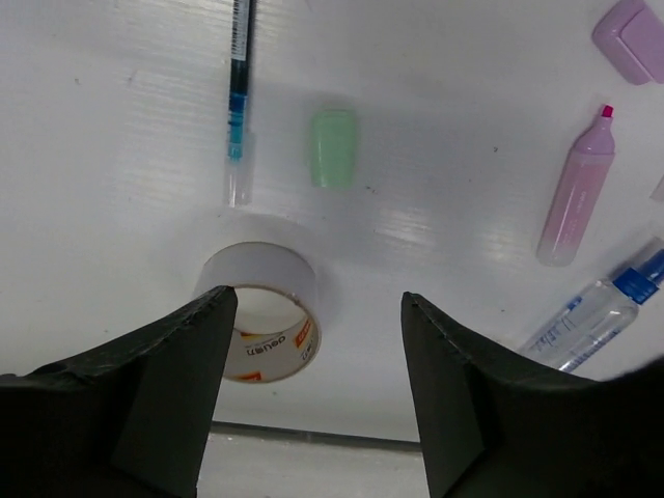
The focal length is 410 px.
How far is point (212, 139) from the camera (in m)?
0.230
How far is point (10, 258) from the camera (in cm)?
26.3
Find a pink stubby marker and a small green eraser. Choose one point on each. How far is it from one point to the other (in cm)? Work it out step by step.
Pink stubby marker: at (593, 150), depth ≈ 23.2 cm
Small green eraser: at (333, 127), depth ≈ 21.7 cm
Difference across the image ≈ 15.0 cm
Depth difference = 23.2 - 21.7 = 1.5 cm
Straight-line distance = √(difference across the image² + depth difference²) = √(15.0² + 1.5²) = 15.1 cm
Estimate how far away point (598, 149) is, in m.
0.232
